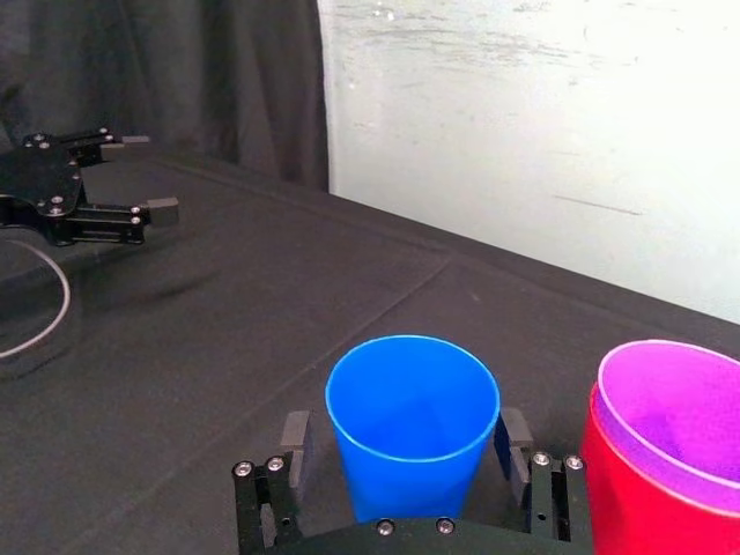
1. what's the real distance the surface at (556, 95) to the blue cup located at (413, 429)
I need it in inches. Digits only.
22
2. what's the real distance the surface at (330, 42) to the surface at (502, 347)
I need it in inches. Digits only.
28
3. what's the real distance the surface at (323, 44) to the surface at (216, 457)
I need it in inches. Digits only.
30
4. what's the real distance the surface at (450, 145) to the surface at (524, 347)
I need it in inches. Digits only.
20
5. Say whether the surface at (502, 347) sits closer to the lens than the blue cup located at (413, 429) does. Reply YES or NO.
NO
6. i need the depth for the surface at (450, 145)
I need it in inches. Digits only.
29
